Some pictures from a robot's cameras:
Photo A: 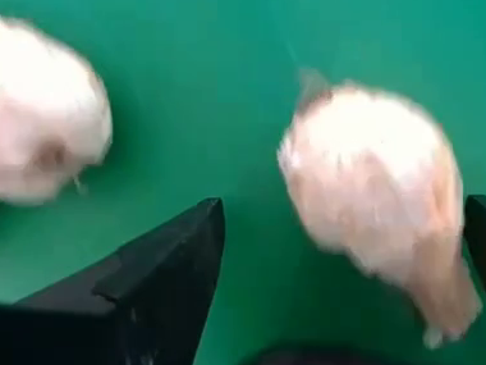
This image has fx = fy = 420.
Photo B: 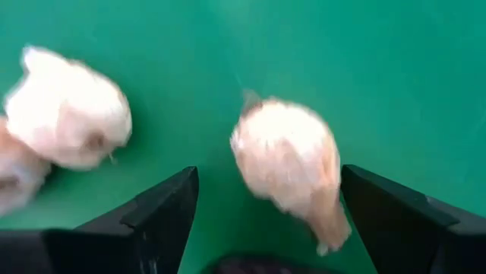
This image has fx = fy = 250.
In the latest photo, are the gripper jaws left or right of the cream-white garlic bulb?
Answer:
right
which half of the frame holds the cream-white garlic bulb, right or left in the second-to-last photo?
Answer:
left
